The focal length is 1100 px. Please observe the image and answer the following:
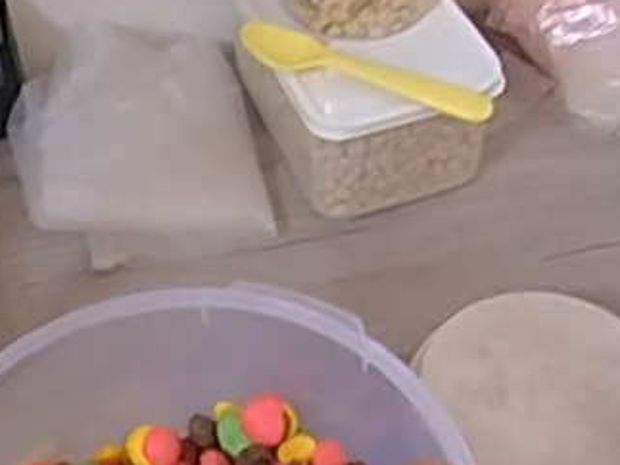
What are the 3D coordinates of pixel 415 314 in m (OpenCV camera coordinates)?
(0.064, 0.050, 0.675)

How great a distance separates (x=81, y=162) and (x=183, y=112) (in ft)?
0.306

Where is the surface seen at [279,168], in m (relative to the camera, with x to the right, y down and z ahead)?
(-0.021, -0.043, 0.746)

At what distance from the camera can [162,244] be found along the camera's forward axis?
70.1 cm

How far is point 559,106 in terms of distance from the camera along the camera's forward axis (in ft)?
2.603

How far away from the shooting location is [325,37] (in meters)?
0.703

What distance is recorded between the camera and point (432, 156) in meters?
0.705

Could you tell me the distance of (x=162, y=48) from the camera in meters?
0.804

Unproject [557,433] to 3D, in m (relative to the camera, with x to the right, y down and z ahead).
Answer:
(0.131, 0.106, 0.582)

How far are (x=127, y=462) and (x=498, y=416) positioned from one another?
0.205 meters

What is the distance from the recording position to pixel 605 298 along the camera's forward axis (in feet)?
2.268

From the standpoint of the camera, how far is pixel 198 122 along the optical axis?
0.772 meters

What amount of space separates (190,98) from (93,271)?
0.161 m

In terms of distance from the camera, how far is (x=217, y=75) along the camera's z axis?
0.799m

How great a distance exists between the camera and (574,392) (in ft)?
1.966
